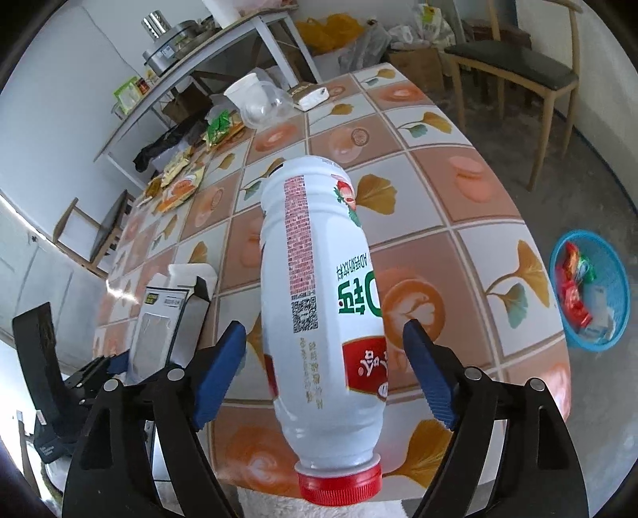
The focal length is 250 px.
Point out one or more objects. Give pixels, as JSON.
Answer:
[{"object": "steel pot", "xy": [168, 52]}]

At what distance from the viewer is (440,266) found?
0.471 feet

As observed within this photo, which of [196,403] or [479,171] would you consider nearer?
[196,403]

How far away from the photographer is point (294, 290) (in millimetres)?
100

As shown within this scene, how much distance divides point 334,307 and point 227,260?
0.165 metres

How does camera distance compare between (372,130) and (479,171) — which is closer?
(479,171)

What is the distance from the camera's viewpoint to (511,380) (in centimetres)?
9.3

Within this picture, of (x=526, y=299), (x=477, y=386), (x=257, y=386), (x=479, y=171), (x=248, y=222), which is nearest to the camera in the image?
(x=477, y=386)

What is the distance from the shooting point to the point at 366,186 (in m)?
0.202

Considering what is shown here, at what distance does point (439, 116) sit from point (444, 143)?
0.067m

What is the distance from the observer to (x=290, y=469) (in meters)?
0.111

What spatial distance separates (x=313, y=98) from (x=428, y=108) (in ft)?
0.608

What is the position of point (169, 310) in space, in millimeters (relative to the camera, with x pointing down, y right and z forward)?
(43, -140, 186)

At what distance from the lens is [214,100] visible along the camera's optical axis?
118.3 cm

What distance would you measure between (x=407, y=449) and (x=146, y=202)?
2.157ft

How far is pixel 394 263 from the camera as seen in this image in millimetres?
157

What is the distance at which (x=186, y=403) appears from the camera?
60 millimetres

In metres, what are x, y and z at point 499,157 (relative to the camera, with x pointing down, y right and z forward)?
(-0.396, 0.662, 0.696)
